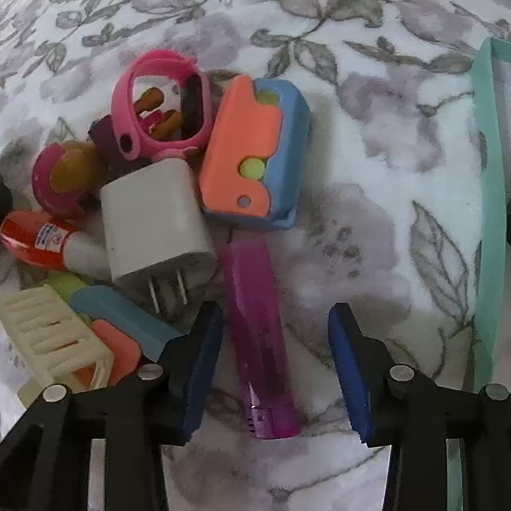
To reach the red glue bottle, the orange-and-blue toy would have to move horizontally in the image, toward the left.
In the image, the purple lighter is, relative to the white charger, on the right.
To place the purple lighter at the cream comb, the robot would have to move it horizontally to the left in the image.
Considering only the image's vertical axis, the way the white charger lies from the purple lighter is up.
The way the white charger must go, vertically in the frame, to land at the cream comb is down.
